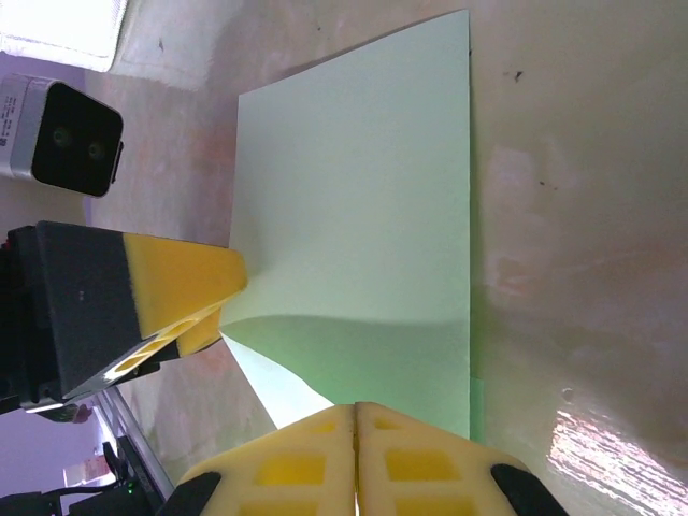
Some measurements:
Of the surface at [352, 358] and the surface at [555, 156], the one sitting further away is the surface at [352, 358].
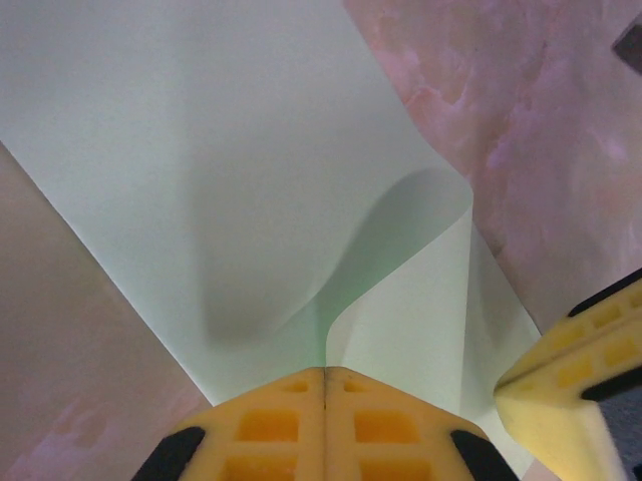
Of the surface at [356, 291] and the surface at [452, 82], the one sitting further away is the surface at [452, 82].
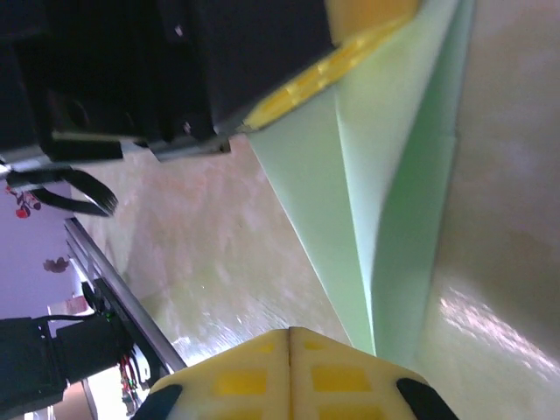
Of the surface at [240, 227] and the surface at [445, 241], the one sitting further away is the surface at [240, 227].
